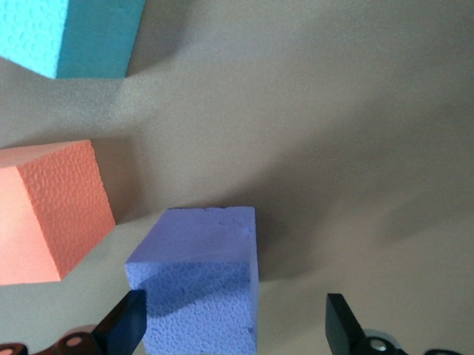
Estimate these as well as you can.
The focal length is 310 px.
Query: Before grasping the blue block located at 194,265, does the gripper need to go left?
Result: yes
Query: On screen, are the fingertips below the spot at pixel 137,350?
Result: no
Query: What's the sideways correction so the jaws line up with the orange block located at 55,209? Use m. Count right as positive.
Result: -0.087
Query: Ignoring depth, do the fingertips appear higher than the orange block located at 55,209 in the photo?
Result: no
